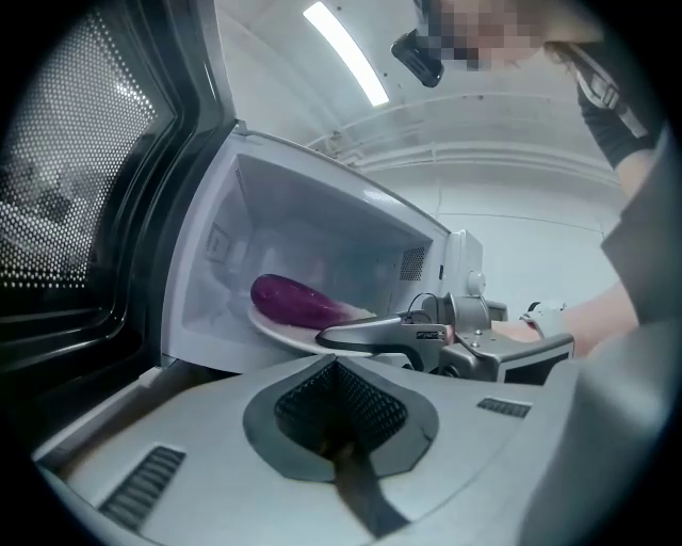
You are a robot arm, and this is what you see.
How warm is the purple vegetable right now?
Can't tell its temperature from a photo.
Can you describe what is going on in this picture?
A wide-angle view looks into an open white microwave holding a purple eggplant on a white plate, with a grey gripper reaching in beside it. A person with a blurred face leans in from the right, with an arm extended toward the device. The room behind has pale walls and a long ceiling light.
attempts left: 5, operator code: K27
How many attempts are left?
There are 5 attempts left.
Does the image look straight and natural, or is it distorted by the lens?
Distorted, with a fisheye look and dark corners.
Seen from the camera, which is farther off, pixel 432,239 or pixel 276,343? Format: JSON
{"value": "pixel 432,239"}
